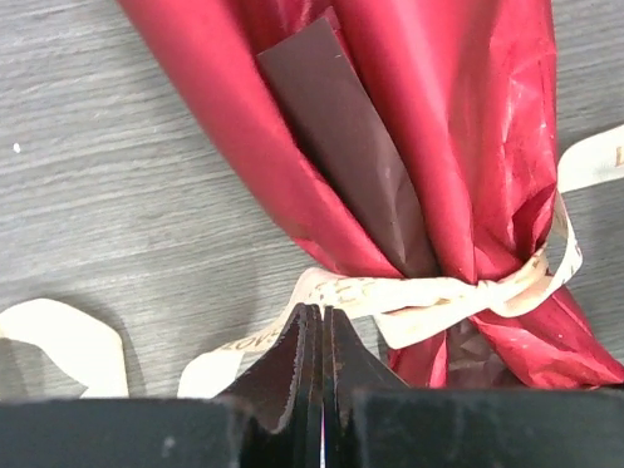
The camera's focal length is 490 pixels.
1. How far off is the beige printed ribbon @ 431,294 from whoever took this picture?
16.9 cm
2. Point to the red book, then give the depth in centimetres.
I can't answer that: there isn't a red book in the photo.
